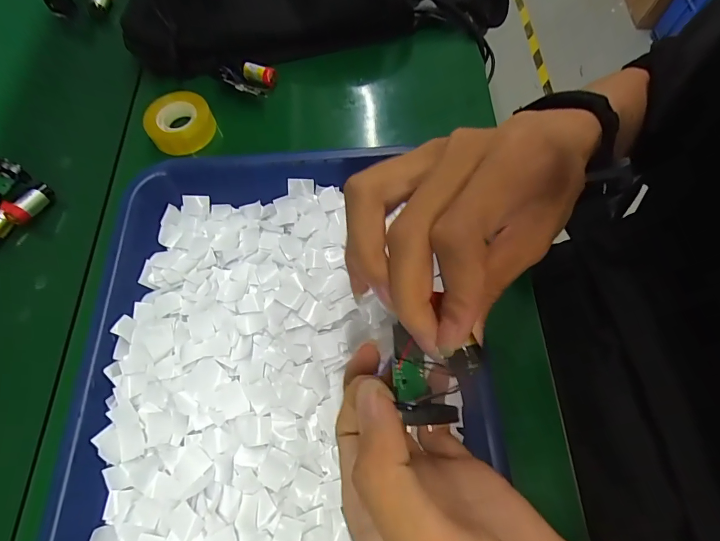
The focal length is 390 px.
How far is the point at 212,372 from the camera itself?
0.785 ft

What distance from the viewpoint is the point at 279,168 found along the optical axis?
30.2 centimetres

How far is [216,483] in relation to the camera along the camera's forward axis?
229 millimetres

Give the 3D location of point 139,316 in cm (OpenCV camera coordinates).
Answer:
(-15.0, 3.1, 26.3)

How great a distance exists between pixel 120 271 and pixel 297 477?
0.594ft

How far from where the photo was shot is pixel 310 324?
0.248 m

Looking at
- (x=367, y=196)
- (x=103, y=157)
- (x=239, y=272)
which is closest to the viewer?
(x=367, y=196)

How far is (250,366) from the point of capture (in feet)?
0.790

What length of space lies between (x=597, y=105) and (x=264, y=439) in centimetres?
28.2

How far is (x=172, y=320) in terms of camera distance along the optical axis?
0.257 meters

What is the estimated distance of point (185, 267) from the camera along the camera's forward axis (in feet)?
0.929

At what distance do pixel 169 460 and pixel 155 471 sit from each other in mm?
11

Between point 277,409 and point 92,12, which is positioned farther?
point 92,12

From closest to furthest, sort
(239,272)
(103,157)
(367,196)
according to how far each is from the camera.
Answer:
(367,196)
(239,272)
(103,157)

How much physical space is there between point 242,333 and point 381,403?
13.8 centimetres

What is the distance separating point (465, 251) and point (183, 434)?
20.6 cm

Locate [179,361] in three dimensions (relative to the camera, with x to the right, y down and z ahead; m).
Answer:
(-0.114, 0.057, 0.243)

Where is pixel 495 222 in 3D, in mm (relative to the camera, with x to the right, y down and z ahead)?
(47, -17, 134)

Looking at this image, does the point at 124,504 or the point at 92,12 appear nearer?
the point at 124,504

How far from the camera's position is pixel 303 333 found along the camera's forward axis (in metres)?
0.248

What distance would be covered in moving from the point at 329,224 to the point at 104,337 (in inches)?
6.55

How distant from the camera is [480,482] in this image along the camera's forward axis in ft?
0.531
